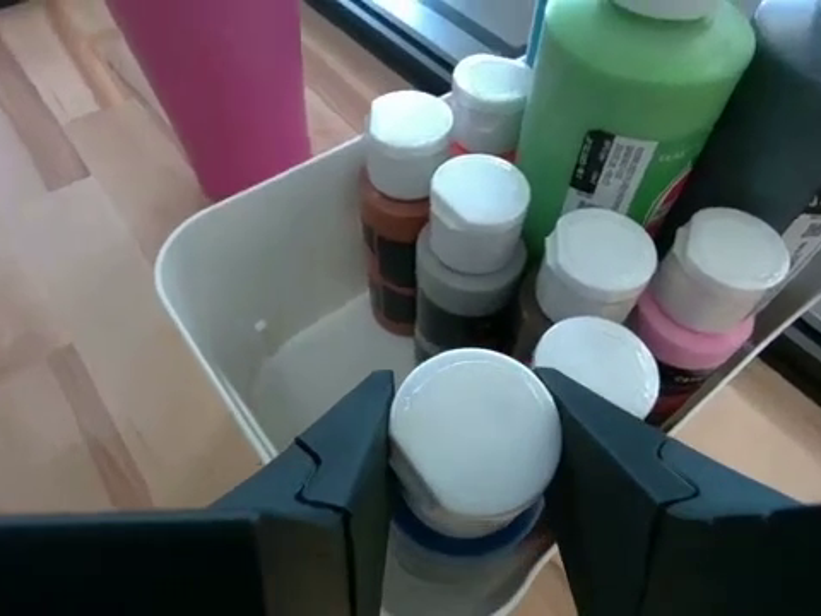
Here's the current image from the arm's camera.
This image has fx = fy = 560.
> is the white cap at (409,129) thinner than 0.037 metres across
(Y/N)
Y.
